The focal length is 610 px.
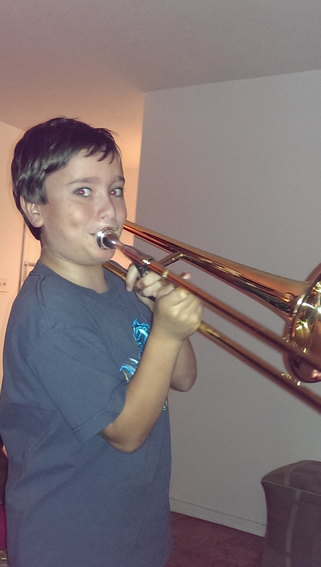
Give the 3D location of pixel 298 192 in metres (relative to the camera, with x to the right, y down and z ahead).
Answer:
(0.73, -0.48, 3.26)

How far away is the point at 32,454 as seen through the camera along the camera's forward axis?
0.87 meters

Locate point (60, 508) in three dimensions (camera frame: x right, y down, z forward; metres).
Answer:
(-0.14, 0.32, 0.85)

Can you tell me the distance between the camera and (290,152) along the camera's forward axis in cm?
331

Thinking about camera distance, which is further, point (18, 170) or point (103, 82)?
point (103, 82)

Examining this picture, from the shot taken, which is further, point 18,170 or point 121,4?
point 121,4

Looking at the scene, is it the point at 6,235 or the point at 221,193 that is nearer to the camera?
the point at 221,193

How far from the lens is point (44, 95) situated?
414 cm

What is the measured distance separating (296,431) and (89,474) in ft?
8.03

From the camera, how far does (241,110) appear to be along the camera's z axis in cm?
352

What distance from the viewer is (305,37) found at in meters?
2.95

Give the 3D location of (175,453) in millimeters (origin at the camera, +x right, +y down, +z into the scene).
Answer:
(85, 996, 3524)

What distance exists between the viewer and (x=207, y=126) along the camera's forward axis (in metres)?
3.64

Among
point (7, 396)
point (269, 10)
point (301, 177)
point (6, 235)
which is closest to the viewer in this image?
point (7, 396)

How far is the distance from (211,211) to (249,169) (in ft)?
1.04

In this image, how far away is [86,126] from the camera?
1.03 metres

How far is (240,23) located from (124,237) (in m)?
2.61

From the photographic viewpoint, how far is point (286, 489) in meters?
2.63

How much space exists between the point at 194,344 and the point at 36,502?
2.72m

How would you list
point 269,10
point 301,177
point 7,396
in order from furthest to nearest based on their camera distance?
point 301,177 → point 269,10 → point 7,396

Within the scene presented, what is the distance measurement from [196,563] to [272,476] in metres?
0.53

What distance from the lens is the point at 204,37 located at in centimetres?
309

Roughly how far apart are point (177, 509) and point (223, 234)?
63.5 inches
